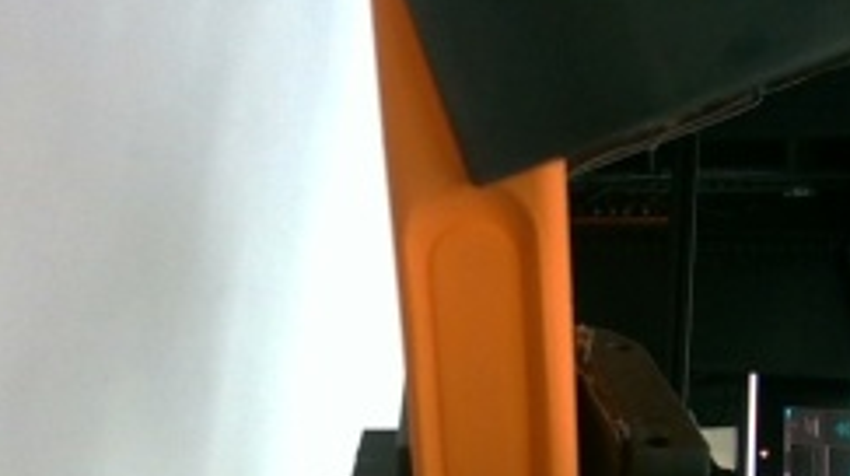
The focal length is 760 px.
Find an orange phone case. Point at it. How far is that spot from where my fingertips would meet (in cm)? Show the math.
Where the fingertips would meet: at (516, 390), depth ≈ 11.2 cm
Orange phone case: at (480, 232), depth ≈ 5.6 cm
Ahead = object depth - fingertip depth = 5.6 - 11.2 = -5.6 cm
Right of the fingertips ≈ -0.7 cm
Down from the fingertips ≈ -1.5 cm
Total distance = sqrt(ahead^2 + right^2 + down^2) = sqrt((-5.6)^2 + (-0.7)^2 + (-1.5)^2) = 5.8 cm
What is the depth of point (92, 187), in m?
0.154
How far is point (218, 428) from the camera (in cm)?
19.8
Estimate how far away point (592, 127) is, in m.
0.061
